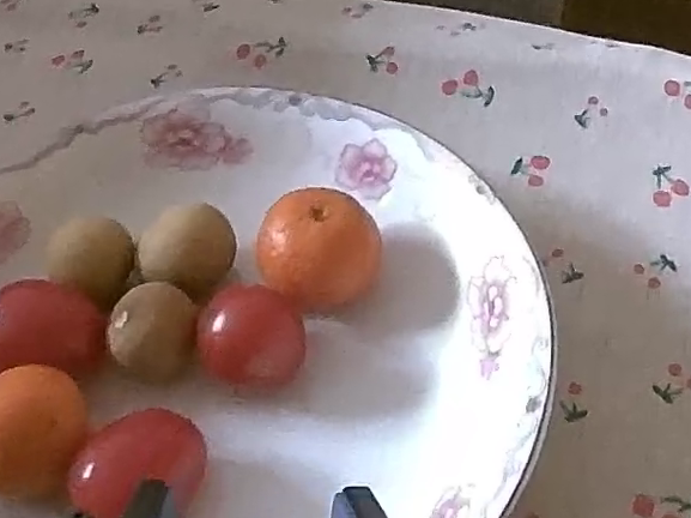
The red tomato at (250, 338) is roughly 2.8 centimeters across.
As the crow flies, the orange at (316, 247) to the red tomato at (250, 338) is 3.1 centimeters.
To fit around the orange at (316, 247), the fingers should spread 3.4 centimeters.
Along the camera's viewing axis, the red tomato at (250, 338) is 22.8 centimeters out.
